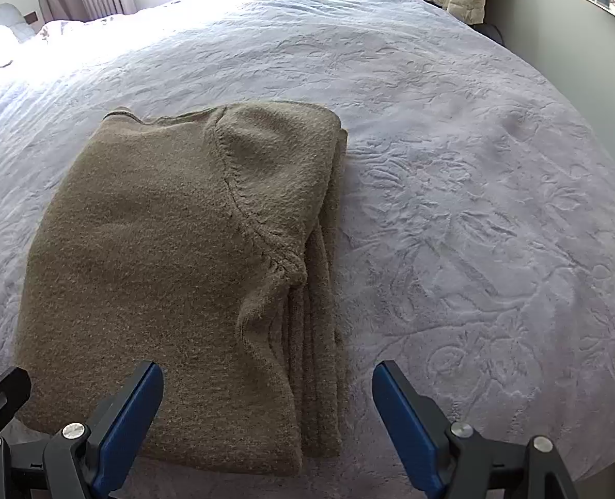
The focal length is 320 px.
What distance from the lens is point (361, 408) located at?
153 millimetres

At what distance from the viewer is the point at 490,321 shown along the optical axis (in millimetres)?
173

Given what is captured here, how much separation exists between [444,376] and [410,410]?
0.293 ft

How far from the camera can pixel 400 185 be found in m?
0.233

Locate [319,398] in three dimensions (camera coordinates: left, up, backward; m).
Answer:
(-0.007, -0.071, -0.142)

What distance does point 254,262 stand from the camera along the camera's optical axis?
5.66 inches

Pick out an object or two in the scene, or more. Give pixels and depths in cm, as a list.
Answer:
- brown knitted sweater [170, 281]: 14.3 cm
- lilac bedspread [481, 218]: 21.7 cm

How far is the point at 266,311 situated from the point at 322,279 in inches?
1.68

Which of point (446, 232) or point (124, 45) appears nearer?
point (446, 232)

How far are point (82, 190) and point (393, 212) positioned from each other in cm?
21.3

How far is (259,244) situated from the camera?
144 millimetres

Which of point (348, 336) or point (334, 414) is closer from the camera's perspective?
point (334, 414)

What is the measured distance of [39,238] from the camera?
0.499ft

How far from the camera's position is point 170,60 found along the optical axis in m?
0.478

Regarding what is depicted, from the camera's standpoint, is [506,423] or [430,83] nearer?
[506,423]

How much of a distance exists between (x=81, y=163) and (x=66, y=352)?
0.143 metres

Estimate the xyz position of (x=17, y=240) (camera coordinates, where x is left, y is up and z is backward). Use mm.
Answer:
(296, 19, -227)

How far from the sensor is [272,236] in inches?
5.68
